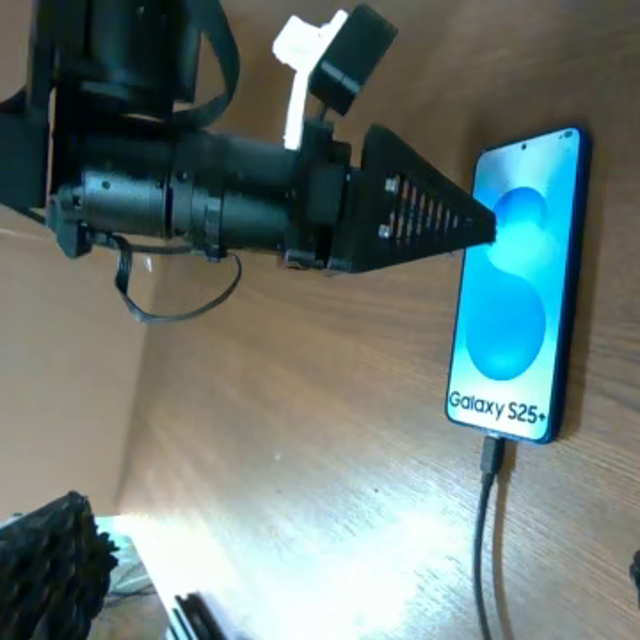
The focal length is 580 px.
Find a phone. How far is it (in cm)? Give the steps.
Location: (520, 269)
Endpoints: (500, 434), (537, 137)
Span in the image = sqrt((537 - 500)^2 + (434 - 137)^2) = 299 px
Physical span: about 15.8 cm
Depth = focal length * physical span / span in the image = 580 * 15.8 / 299 = 30.6 cm
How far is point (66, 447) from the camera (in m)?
0.850
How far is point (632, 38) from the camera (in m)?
0.281
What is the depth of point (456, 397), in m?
0.326
